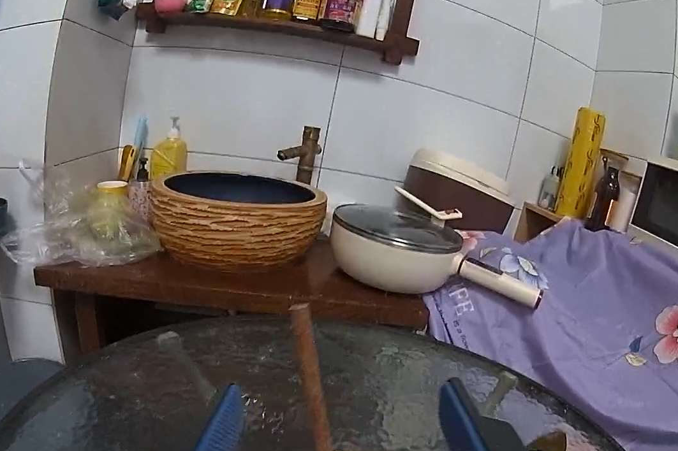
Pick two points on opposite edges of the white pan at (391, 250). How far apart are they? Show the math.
True span ≈ 43.2 cm
Edges: (330, 234), (538, 289)
Apparent span = √((538 − 330)² + (289 − 234)²) = 215 px
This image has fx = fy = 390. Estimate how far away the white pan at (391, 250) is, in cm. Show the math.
Depth = focal length × true span ÷ apparent span = 390 × 43.2 ÷ 215 = 78.4 cm
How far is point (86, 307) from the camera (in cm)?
65.8
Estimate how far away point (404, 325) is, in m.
0.755
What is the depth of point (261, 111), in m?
0.981
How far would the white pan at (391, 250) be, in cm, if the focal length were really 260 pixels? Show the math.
Depth = focal length × true span ÷ apparent span = 260 × 43.2 ÷ 215 = 52.2 cm
